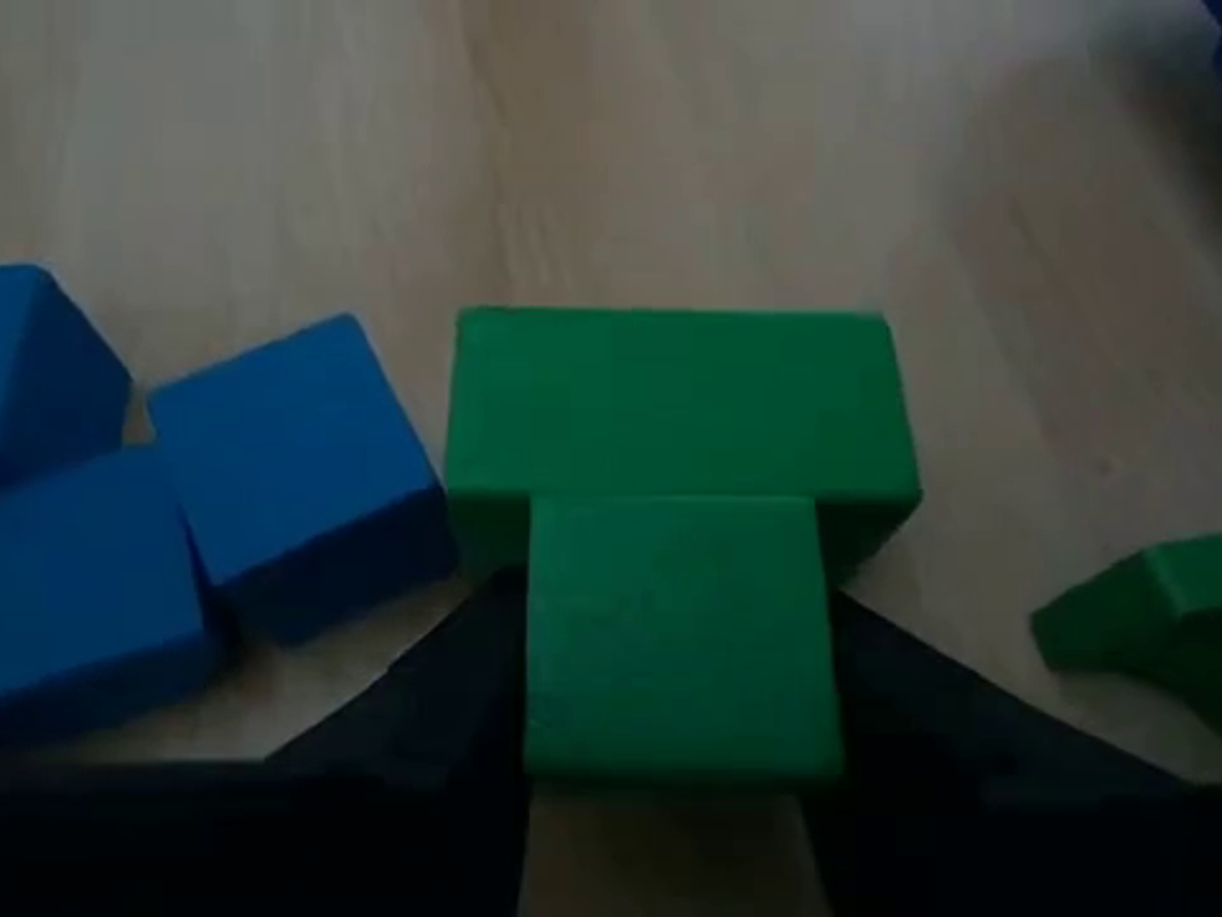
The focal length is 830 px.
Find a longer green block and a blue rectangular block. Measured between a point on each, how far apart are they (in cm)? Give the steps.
Longer green block: at (612, 403), depth: about 9.7 cm
Blue rectangular block: at (306, 485), depth: about 10.3 cm
Difference across the image: about 3.9 cm
Depth difference = 10.3 - 9.7 = 0.6 cm
Distance = sqrt(difference across the image^2 + depth difference^2) = sqrt(3.9^2 + 0.6^2) = 3.9 cm
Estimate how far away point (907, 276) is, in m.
0.15
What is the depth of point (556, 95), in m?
0.18
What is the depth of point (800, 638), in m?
0.08
